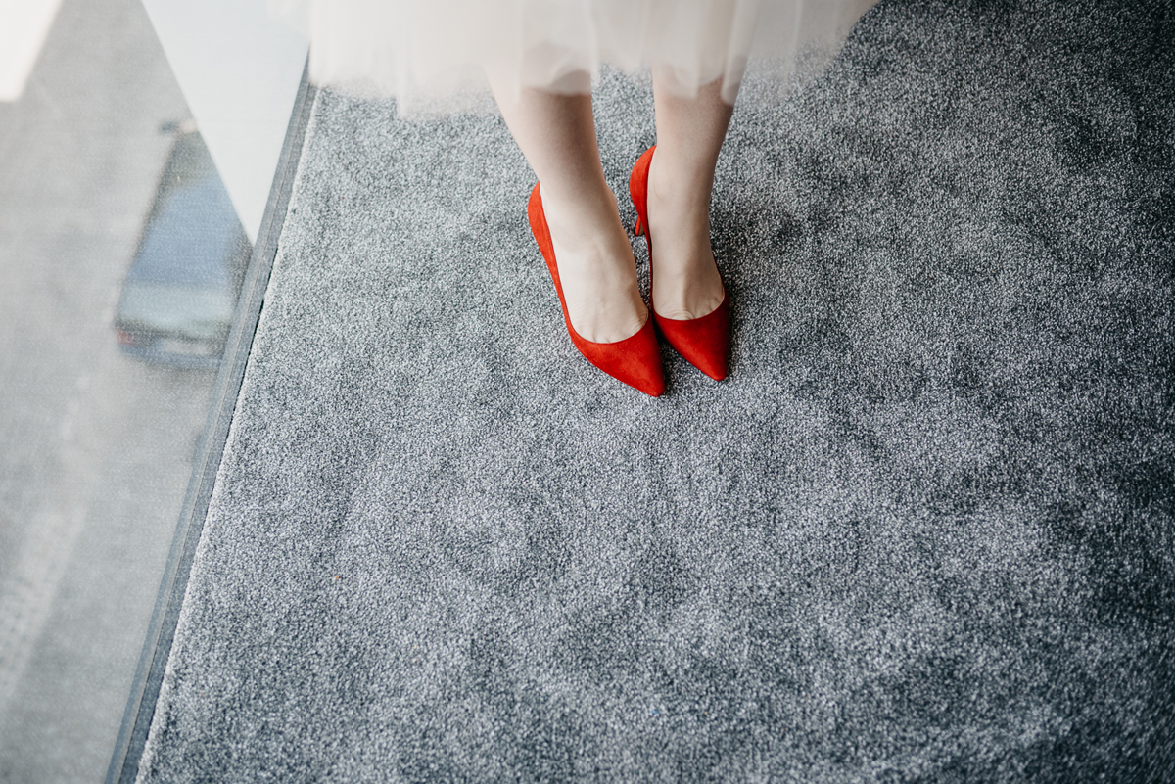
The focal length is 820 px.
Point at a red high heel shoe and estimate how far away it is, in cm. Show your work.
Location: (682, 332)
Edge pixels: (634, 168), (718, 379)
Size in pixels = √((718 - 634)² + (379 - 168)²) = 227 px
Physical size ≈ 20.0 cm
Distance from the camera = focal length · physical size / size in pixels = 820 · 20.0 / 227 = 72.2 cm
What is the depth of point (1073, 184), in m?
0.795
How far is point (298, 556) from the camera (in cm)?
68.6
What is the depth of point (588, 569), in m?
0.672
